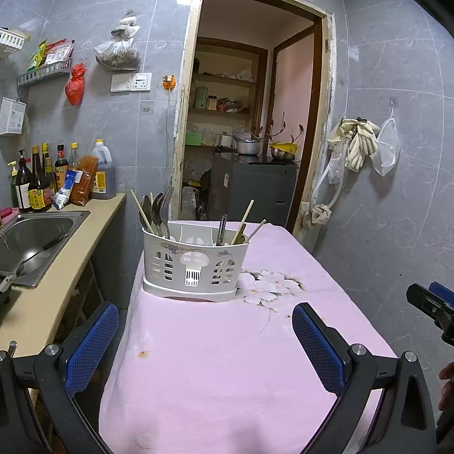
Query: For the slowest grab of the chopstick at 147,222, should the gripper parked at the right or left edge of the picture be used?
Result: right
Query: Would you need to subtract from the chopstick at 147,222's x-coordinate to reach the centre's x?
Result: no
